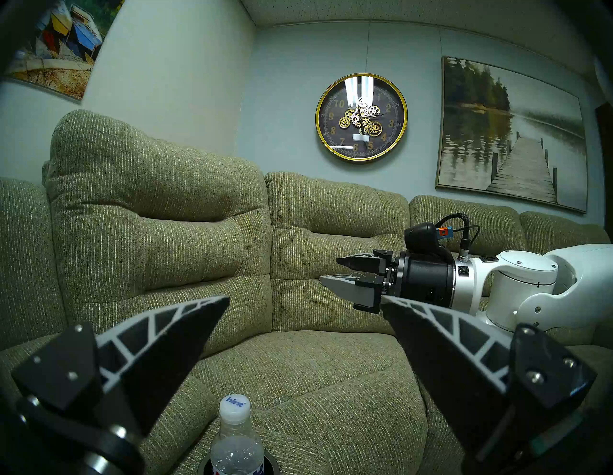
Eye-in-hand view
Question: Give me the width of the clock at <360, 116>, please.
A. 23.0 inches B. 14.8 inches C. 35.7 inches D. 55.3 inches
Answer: A. 23.0 inches

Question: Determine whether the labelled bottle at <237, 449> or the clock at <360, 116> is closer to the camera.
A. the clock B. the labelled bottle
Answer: B. the labelled bottle

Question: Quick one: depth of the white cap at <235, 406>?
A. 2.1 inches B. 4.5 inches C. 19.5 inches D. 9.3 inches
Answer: D. 9.3 inches

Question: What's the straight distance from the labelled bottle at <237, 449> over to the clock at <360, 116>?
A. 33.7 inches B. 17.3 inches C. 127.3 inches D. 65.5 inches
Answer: D. 65.5 inches

